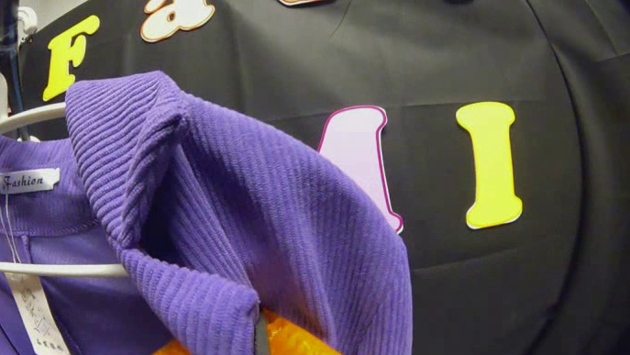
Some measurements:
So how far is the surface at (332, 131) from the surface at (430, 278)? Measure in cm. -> 38.5 cm
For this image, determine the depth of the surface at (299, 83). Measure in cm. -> 57.5 cm
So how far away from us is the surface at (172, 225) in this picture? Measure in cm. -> 9.4 cm
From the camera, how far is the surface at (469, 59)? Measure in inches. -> 21.5 in
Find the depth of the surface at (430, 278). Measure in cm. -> 53.5 cm
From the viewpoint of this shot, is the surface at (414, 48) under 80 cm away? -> yes
